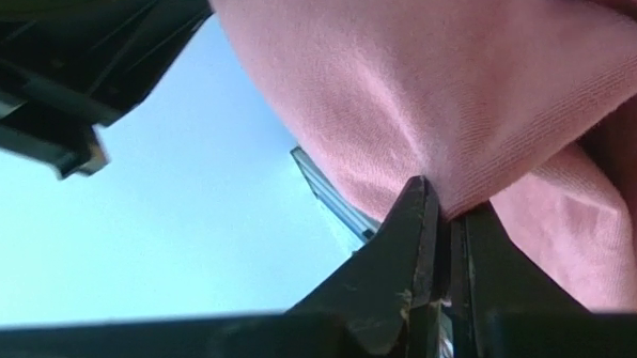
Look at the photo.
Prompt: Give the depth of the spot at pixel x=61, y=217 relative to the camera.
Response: 86.6 centimeters

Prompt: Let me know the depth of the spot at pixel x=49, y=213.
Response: 85.8 centimeters

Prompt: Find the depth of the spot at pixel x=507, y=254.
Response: 9.7 centimeters

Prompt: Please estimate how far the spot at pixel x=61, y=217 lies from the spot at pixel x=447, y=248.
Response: 82.1 centimeters

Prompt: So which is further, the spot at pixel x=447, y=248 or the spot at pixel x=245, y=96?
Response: the spot at pixel x=245, y=96

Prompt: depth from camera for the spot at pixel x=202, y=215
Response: 93.6 centimeters

